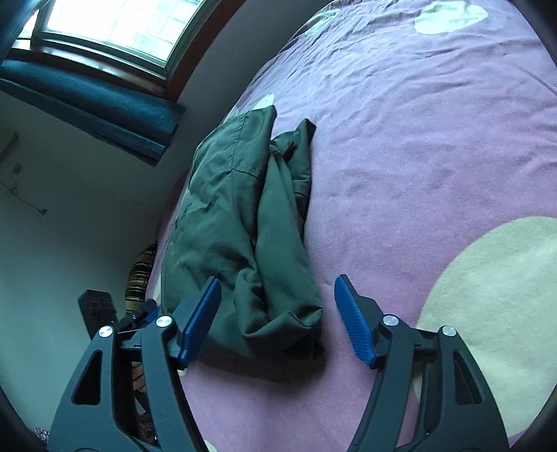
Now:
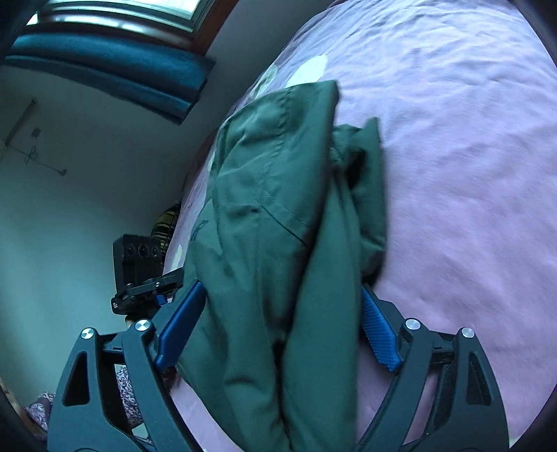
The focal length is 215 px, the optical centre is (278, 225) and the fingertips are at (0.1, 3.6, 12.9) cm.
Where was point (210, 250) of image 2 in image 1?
[198, 210]
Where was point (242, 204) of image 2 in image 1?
[220, 172]
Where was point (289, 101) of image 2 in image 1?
[245, 118]
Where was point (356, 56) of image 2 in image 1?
[293, 90]
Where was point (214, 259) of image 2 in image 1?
[202, 211]
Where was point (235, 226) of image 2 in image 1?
[216, 185]
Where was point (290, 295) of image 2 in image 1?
[253, 208]
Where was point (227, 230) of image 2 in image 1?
[211, 190]
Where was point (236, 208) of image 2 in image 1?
[216, 176]
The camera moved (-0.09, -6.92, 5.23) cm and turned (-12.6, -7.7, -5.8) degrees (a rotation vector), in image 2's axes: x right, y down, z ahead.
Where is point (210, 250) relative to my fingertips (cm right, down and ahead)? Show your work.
Match in image 1: (198, 210)
Lens distortion: small
Corrected for the turn = (198, 210) rotated by (12.6, 7.7, 5.8) degrees = (231, 156)
Shift in y = 156 - 250 = -94 px
Pixels from centre = 156 - 225 = -69 px
Depth = (focal length * move down - pixels from centre * move ahead) / shift = (215 * (-6.92) - (-69) * 5.23) / (-94) = (-1487.8 - (-360.87)) / (-94) = -1126.93 / (-94) = 12.0 cm
Right of the camera ~ -4.0 cm
Down from the camera ~ 1.5 cm
Offset = (right, down, depth) - fingertips = (-4.0, 1.5, 12.0) - (0.1, 3.6, 12.9) = (-4.1, -2.1, -0.9) cm
Between the fingers? no
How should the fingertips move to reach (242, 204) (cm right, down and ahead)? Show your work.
Match in image 1: (220, 172)
Lens distortion: small
Corrected for the turn = (220, 172) rotated by (12.6, 7.7, 5.8) degrees = (255, 116)
Shift in y = 116 - 204 = -88 px
Pixels from centre = 116 - 225 = -109 px
Depth = (focal length * move down - pixels from centre * move ahead) / shift = (215 * (-6.92) - (-109) * 5.23) / (-88) = (-1487.8 - (-570.07)) / (-88) = -917.73 / (-88) = 10.4 cm
Right of the camera = (x - centre x) * depth / focal length = (242 - 278) * 10.4 / 215 = -1.7 cm
Down from the camera = (y - centre y) * depth / focal length = (204 - 225) * 10.4 / 215 = -1.0 cm
Offset = (right, down, depth) - fingertips = (-1.7, -1.0, 10.4) - (0.1, 3.6, 12.9) = (-1.8, -4.6, -2.5) cm
Between the fingers? no
